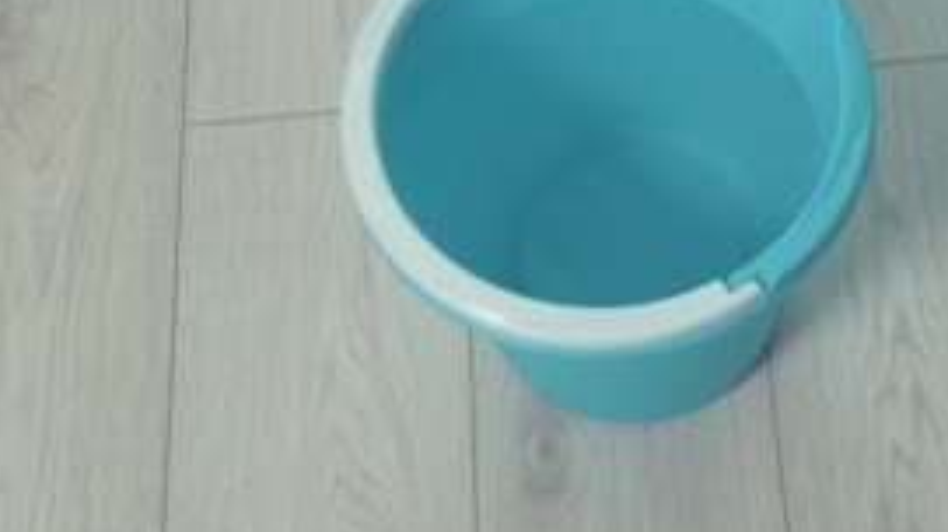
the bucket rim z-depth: 1.22m
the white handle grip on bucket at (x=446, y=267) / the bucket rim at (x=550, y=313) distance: 0.06m
